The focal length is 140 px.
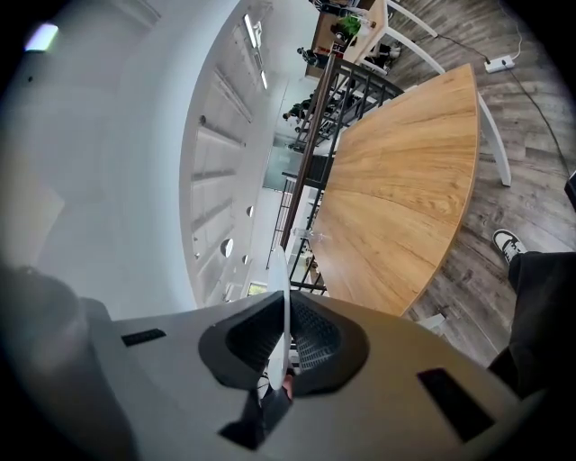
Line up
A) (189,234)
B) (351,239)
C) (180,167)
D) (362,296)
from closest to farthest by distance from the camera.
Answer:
1. (362,296)
2. (351,239)
3. (180,167)
4. (189,234)

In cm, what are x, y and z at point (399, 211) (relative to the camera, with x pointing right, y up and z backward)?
(33.7, 4.4, -34.3)

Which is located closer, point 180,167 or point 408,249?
point 408,249

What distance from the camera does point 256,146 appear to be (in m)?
5.215

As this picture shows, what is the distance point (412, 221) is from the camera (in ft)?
0.945

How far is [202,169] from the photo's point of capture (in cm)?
353.0

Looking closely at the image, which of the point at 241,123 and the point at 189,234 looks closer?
the point at 189,234

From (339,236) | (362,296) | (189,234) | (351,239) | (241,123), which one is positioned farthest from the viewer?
(241,123)

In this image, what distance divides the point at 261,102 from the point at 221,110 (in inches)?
90.46

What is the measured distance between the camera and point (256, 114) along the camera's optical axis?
466.3 cm

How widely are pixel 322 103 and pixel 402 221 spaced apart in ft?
3.921

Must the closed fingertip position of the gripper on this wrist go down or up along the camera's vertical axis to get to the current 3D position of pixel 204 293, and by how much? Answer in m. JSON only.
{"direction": "down", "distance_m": 2.374}

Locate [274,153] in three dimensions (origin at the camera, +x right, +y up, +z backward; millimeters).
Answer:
(-606, 3357, -5870)

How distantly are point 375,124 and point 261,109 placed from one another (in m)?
6.171

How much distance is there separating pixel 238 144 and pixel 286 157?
2227 millimetres

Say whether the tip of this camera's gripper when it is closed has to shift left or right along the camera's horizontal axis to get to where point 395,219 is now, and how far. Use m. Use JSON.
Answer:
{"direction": "right", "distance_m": 0.337}

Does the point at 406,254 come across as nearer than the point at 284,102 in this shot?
Yes

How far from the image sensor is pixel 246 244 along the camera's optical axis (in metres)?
6.926

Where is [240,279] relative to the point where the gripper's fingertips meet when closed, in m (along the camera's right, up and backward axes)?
(-2.214, -2.491, -5.837)

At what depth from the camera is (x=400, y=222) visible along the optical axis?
328mm

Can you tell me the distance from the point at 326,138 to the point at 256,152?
3.147m

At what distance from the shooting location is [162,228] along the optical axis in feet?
4.131

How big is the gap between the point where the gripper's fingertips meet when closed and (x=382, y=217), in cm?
45.9

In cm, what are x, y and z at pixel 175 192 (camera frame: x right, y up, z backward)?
(-115.0, 34.0, -112.8)

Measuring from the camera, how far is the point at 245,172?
559.3cm

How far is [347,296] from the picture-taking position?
0.483 metres

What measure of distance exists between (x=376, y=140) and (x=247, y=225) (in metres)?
6.533
